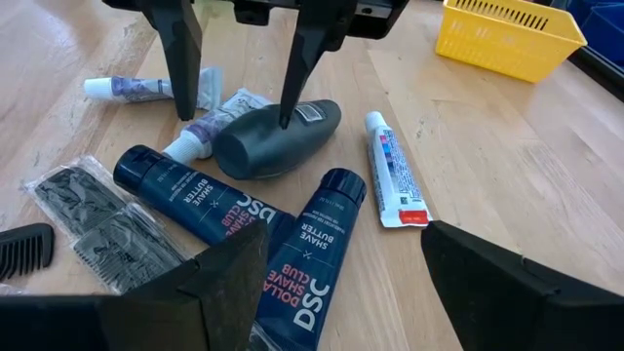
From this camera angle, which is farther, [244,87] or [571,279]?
[244,87]

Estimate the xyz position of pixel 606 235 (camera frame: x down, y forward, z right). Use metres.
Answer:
(0.042, 0.224, 0.210)

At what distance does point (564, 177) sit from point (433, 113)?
0.393 feet

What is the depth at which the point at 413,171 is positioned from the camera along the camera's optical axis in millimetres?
243

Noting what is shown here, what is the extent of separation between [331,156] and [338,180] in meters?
0.06

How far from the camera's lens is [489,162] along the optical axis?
26.3 centimetres

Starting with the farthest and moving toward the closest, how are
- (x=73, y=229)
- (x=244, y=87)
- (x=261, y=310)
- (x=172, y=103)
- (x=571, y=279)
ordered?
1. (x=244, y=87)
2. (x=172, y=103)
3. (x=73, y=229)
4. (x=261, y=310)
5. (x=571, y=279)

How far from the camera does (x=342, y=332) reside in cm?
15.6

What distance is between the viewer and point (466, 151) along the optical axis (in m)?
0.27

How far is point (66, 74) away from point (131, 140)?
0.11 metres

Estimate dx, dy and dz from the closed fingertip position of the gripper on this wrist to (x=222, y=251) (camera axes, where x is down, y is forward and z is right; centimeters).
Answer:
(0.0, -3.0, -3.3)

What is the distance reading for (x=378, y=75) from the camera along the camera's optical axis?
1.111ft

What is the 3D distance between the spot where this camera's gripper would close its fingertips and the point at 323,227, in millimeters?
62

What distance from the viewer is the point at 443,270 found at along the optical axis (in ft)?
0.30

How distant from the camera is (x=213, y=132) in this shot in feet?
0.70

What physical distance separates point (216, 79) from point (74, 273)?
169 millimetres

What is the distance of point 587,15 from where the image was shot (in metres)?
1.94

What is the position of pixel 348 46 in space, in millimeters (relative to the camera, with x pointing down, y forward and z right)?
(-155, 377, 43)

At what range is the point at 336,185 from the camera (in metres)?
0.18

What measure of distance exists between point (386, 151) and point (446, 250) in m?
0.14

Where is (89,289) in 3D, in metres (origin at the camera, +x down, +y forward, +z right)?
(0.055, 0.154, -0.109)

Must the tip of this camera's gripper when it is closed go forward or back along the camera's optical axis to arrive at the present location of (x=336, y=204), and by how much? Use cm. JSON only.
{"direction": "forward", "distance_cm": 6.8}

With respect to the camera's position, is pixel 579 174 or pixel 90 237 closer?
pixel 90 237

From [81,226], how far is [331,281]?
139mm

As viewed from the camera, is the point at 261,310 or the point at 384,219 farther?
the point at 384,219

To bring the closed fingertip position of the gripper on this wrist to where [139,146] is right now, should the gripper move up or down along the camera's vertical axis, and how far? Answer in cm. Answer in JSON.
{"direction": "up", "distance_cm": 3.6}

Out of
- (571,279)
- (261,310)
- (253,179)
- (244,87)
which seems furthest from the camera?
(244,87)
